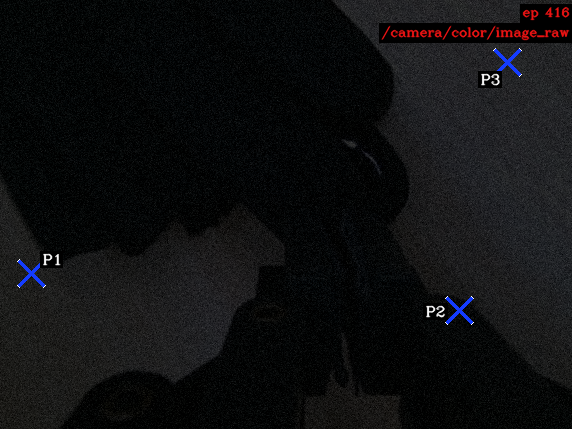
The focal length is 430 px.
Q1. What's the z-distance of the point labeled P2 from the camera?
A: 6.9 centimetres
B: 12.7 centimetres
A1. A

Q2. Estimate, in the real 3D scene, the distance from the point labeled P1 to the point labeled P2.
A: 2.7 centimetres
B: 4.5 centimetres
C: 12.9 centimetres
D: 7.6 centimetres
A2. C

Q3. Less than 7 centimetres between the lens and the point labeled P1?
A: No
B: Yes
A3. A

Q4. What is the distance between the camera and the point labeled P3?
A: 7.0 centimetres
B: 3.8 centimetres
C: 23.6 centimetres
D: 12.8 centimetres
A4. D

